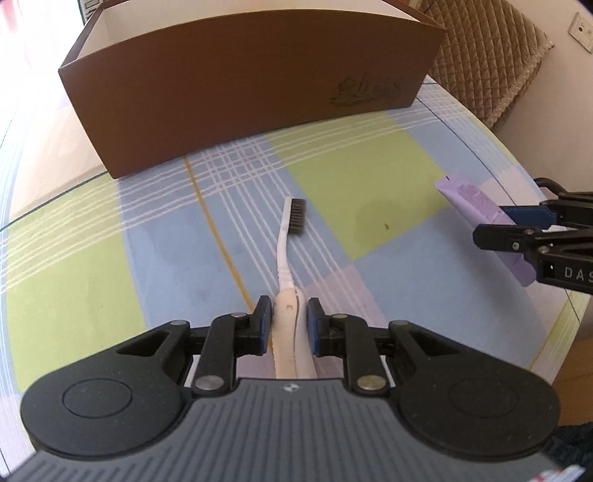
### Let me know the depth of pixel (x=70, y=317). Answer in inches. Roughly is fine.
It's about 6 inches away.

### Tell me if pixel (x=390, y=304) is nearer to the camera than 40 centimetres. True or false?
true

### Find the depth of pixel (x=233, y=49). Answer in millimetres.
About 154 millimetres.

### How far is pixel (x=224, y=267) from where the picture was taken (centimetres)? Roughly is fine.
About 18 centimetres.

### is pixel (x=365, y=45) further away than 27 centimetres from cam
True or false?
false

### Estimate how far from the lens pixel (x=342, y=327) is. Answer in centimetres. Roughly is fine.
Estimated at 10 centimetres.

